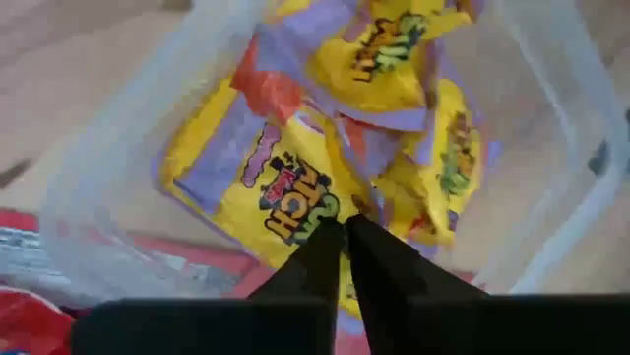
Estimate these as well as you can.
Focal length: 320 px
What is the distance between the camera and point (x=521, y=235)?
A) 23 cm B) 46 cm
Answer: A
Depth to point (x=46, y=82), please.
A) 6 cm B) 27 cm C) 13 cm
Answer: C
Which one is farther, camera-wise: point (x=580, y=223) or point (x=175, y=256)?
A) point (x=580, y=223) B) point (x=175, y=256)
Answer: A
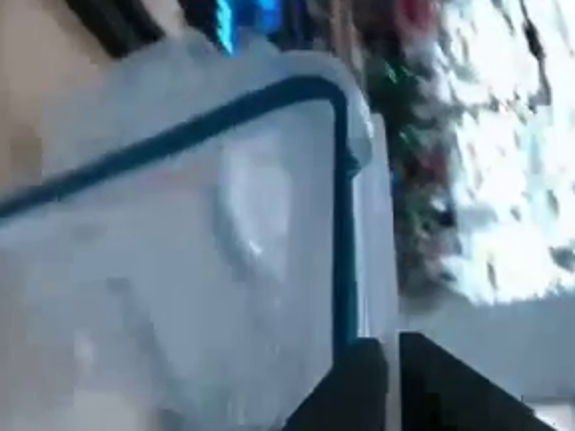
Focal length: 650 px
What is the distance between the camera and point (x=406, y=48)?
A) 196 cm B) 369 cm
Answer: B
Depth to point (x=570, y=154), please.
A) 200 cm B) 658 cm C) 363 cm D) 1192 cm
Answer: C
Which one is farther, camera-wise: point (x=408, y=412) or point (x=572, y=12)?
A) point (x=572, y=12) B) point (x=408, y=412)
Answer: A
